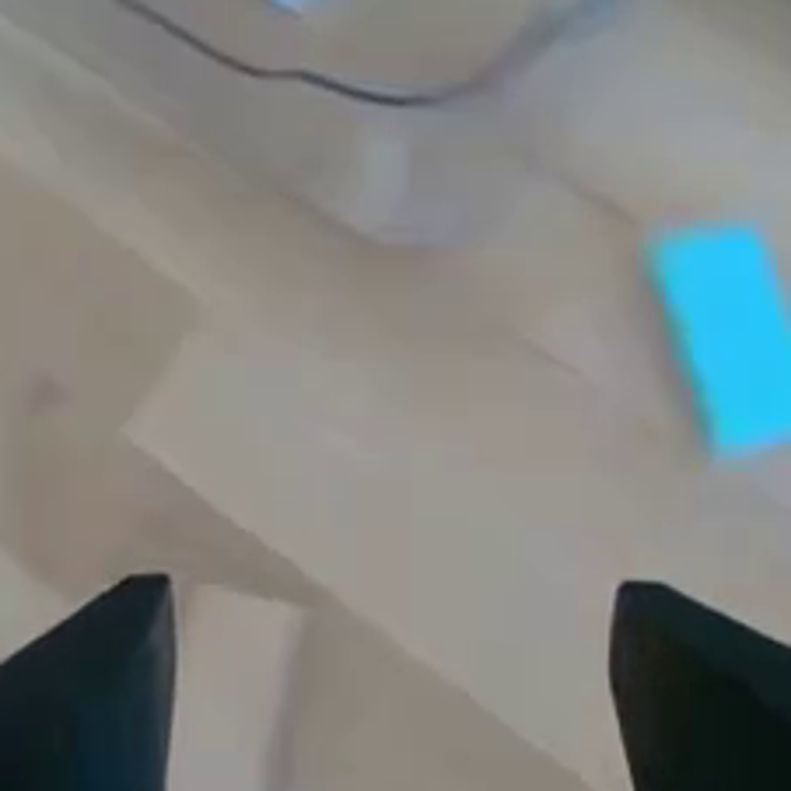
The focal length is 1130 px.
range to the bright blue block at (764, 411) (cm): 32.0
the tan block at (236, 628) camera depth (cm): 32.4
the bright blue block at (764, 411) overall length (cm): 6.6
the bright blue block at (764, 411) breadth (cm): 3.1
